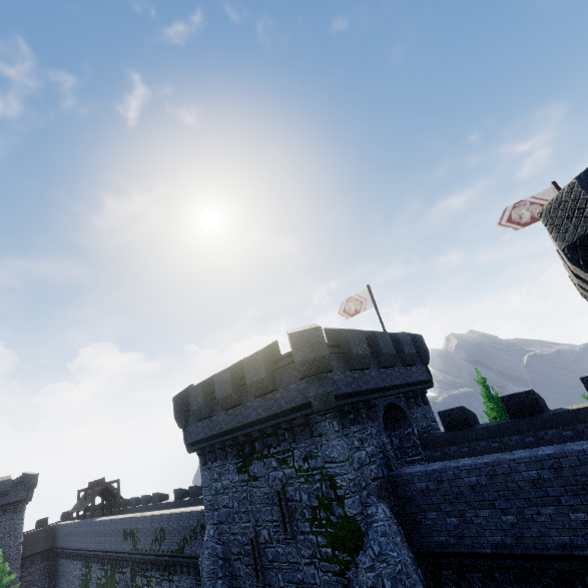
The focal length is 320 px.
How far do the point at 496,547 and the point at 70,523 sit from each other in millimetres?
48731

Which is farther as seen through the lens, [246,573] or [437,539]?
[246,573]

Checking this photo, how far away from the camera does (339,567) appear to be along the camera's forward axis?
11.4 metres

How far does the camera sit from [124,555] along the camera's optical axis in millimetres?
28587

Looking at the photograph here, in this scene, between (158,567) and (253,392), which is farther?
(158,567)

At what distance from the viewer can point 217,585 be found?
14956 mm

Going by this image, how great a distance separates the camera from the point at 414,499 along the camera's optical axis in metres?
12.6

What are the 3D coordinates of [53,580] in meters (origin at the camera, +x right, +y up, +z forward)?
(-31.19, -37.33, 42.02)

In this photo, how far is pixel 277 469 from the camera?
547 inches

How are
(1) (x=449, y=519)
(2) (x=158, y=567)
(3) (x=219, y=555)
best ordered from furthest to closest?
(2) (x=158, y=567) > (3) (x=219, y=555) > (1) (x=449, y=519)

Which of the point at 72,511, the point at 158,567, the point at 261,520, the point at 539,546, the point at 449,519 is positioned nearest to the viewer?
the point at 539,546

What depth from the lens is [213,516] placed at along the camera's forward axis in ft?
54.0

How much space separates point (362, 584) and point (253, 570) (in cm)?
566

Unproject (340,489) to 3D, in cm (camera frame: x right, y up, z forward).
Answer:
(166, -712, 1175)

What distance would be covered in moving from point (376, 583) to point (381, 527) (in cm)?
149

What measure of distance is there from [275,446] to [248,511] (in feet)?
12.2

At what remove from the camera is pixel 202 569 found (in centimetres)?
1563

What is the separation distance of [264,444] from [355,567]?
217 inches

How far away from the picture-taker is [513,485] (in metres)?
10.5

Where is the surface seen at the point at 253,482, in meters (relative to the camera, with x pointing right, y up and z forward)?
(-1.84, -8.67, 14.79)

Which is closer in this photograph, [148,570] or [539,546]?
[539,546]

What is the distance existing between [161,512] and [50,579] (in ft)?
109

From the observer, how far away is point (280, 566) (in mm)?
13121
